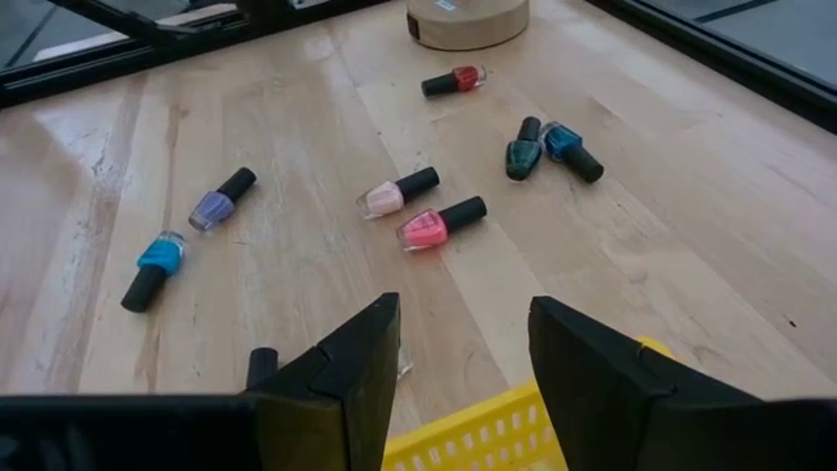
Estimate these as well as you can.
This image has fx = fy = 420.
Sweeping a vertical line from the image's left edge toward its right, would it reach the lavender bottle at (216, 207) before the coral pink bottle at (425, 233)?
yes
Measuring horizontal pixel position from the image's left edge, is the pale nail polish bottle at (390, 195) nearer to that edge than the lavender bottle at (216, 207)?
no
